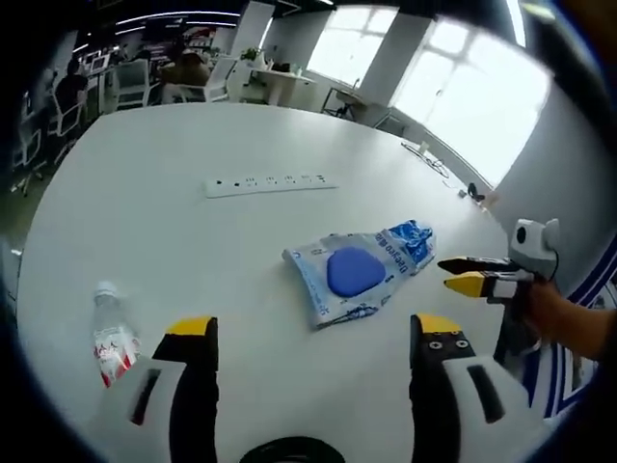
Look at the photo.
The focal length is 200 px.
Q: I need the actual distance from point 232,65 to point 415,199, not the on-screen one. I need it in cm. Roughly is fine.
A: About 231 cm.
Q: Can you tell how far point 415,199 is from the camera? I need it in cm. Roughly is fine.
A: It's 61 cm away.
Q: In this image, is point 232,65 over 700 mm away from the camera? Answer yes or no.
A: yes
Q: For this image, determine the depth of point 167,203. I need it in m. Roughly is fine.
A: That's 0.26 m.
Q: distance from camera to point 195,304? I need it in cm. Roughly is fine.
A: 19 cm.
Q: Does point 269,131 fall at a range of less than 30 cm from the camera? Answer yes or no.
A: no
